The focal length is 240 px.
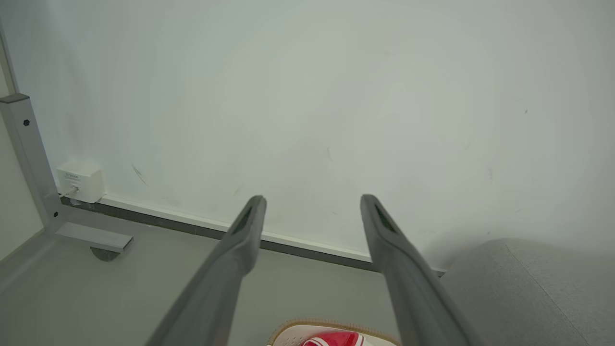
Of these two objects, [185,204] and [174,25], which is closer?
[174,25]

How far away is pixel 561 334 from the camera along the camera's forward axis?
1.233ft

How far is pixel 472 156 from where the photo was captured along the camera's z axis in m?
0.585

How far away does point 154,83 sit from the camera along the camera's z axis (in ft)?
1.672

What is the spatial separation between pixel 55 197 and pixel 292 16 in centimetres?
65.1

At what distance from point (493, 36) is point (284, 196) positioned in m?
0.586

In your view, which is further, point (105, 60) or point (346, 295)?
point (346, 295)

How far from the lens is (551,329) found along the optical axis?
390 millimetres

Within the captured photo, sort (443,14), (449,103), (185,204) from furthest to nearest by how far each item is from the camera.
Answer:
(185,204)
(449,103)
(443,14)

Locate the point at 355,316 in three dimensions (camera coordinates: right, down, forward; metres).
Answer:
(0.134, 0.376, 0.651)

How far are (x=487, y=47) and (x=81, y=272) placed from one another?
1044 millimetres

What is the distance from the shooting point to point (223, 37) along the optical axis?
18.28 inches

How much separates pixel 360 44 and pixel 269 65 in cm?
18.8

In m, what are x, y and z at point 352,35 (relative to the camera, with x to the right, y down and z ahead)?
(0.088, -0.292, 0.459)

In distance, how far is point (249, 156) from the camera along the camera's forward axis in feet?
1.955

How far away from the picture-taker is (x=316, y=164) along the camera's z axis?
1.984 ft

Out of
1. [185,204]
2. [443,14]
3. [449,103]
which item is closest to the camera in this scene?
[443,14]

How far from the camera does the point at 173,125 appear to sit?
557mm

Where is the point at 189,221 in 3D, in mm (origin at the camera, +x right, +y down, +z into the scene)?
(-354, 115, 697)

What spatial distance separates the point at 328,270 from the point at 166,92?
66.9 cm

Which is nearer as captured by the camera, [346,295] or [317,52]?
[317,52]

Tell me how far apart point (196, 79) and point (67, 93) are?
0.323 metres

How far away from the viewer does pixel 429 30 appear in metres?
0.450
